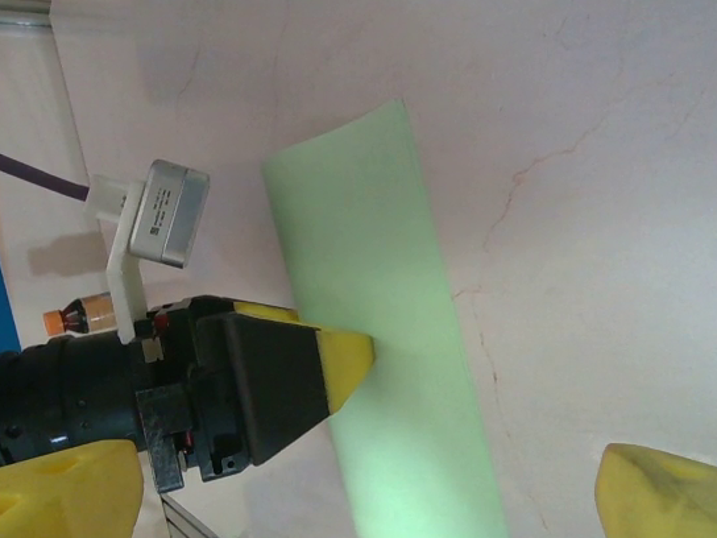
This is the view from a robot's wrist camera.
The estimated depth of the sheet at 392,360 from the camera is 9.8 inches.
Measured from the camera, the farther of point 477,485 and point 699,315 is point 477,485.
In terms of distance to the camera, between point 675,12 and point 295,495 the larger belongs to point 295,495.
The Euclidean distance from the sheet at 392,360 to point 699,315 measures 5.5 inches.
